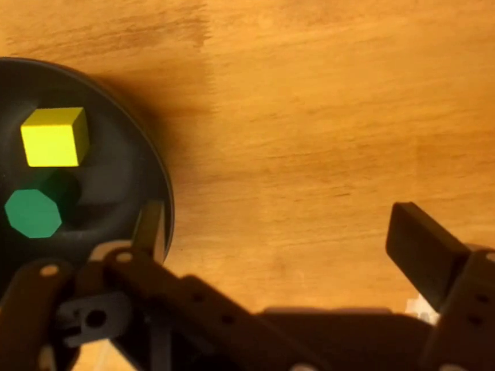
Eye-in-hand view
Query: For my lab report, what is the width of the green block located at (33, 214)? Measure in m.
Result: 0.032 m
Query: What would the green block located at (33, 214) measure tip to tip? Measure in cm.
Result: 5.2 cm
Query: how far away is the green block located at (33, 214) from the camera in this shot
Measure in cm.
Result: 28.1 cm
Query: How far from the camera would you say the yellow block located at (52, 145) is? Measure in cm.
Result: 26.9 cm
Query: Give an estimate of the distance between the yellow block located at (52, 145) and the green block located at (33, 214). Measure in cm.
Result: 5.0 cm
